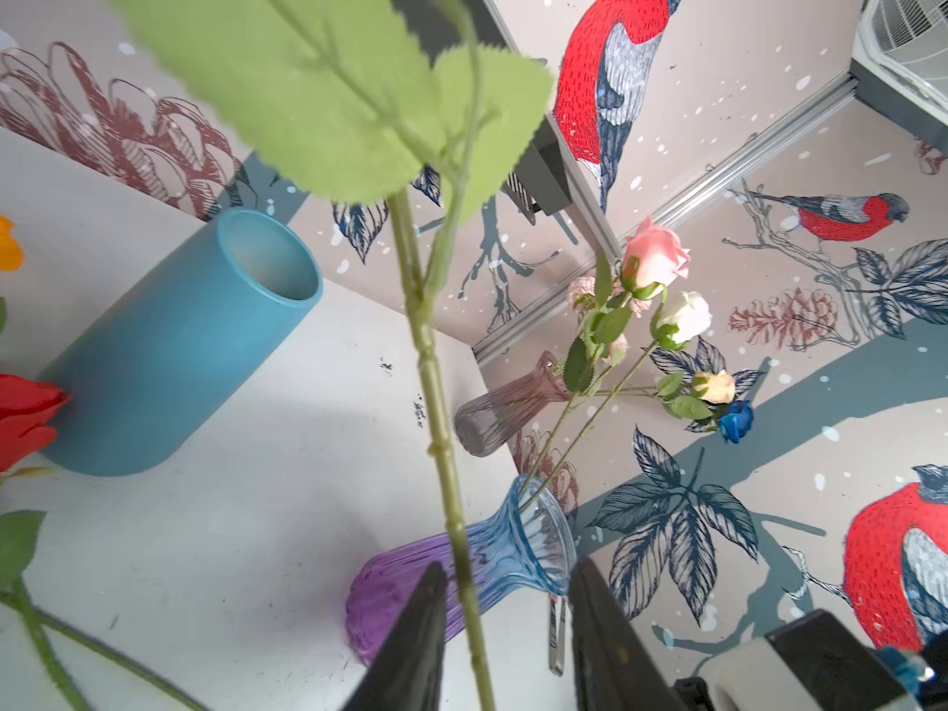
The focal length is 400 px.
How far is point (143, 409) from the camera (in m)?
0.264
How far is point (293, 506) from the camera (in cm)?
41.5
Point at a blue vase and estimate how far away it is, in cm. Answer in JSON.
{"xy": [152, 368], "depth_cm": 24.9}
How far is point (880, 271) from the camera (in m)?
0.684
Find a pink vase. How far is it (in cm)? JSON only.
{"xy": [488, 420], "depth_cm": 74.5}
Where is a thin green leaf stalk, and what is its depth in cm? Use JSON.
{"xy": [54, 668], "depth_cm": 23.8}
